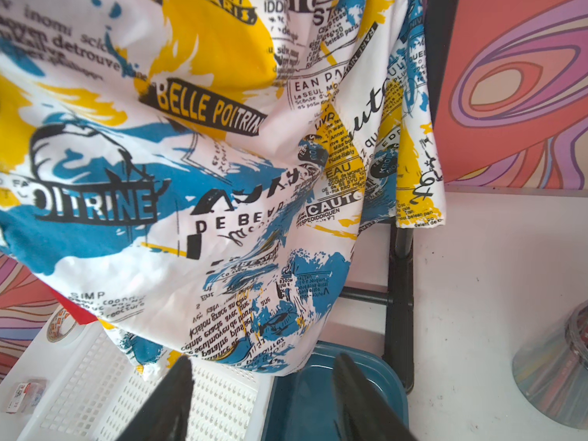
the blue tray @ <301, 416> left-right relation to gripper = right
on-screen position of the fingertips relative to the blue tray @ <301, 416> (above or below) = above
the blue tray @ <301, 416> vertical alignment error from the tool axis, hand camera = 32.5 cm down
